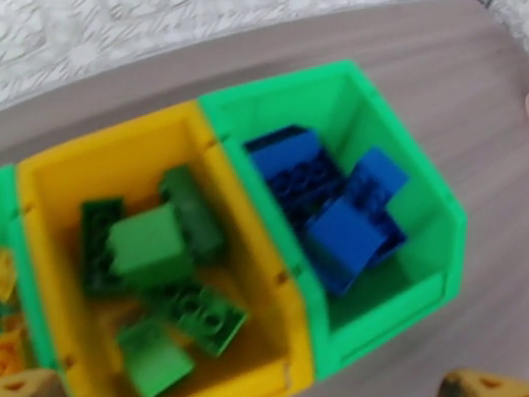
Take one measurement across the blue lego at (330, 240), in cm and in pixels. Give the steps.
True size ≈ 4.2 cm
Edge pixels: (309, 223), (364, 267)
Size in the image = √((364 - 309)² + (267 - 223)²) = 70 px
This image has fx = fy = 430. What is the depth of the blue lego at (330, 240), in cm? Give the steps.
Depth = focal length × true size / size in the image = 430 × 4.2 / 70 = 25.8 cm
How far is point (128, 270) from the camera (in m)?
0.224
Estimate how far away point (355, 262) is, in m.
0.240
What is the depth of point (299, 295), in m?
0.206
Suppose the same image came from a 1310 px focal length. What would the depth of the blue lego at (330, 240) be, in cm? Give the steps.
Depth = focal length × true size / size in the image = 1310 × 4.2 / 70 = 78.6 cm
